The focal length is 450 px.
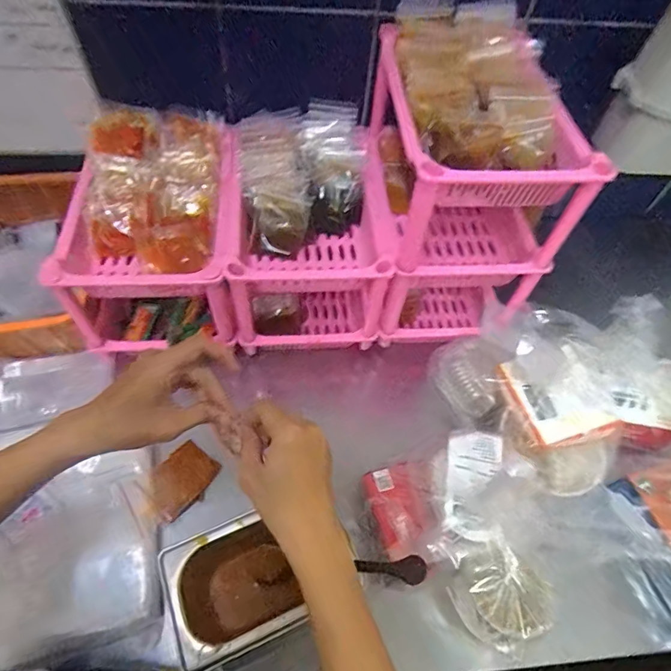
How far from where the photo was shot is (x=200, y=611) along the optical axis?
0.484 metres

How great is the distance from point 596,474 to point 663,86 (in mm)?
488

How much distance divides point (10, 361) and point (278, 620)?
50.9 cm

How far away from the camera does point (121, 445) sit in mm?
361

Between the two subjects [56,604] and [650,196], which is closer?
[56,604]

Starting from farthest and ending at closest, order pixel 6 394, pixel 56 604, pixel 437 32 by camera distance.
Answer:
pixel 6 394 > pixel 437 32 > pixel 56 604

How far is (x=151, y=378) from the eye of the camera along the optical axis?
357 mm

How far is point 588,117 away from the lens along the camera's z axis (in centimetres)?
67.5

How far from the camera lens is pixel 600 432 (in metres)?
0.523

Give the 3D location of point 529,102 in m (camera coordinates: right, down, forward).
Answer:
(0.222, -0.267, 0.517)

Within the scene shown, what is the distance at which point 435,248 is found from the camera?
64.7 cm

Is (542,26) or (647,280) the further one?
(647,280)

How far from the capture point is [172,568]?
0.444 metres

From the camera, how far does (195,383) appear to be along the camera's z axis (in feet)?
1.263

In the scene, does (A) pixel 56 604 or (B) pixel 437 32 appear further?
(B) pixel 437 32

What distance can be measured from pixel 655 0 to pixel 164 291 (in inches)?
28.36

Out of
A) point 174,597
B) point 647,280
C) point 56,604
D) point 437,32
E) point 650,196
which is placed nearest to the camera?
point 174,597

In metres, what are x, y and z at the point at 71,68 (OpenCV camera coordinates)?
(-0.387, -0.391, 0.661)

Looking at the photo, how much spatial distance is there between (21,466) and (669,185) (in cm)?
109.6

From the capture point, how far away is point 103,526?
529mm

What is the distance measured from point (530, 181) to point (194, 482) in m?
0.515

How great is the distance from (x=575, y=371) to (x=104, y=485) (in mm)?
592

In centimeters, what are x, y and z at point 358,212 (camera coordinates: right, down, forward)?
(3.2, -17.4, 63.9)
